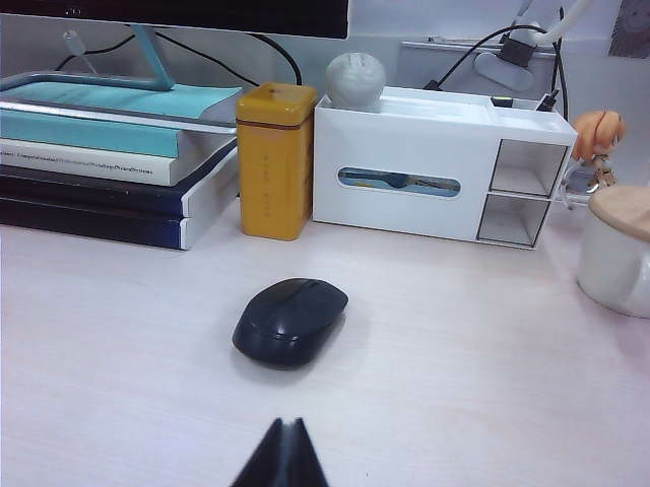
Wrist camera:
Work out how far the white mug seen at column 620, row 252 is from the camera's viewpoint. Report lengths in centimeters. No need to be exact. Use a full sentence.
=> The camera is separated from the white mug seen at column 620, row 252 by 36 centimeters.
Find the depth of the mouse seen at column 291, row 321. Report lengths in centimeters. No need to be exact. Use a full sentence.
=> The distance between the camera and the mouse seen at column 291, row 321 comes out to 31 centimeters.
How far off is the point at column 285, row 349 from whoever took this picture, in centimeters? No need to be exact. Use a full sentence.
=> The depth of the point at column 285, row 349 is 30 centimeters.
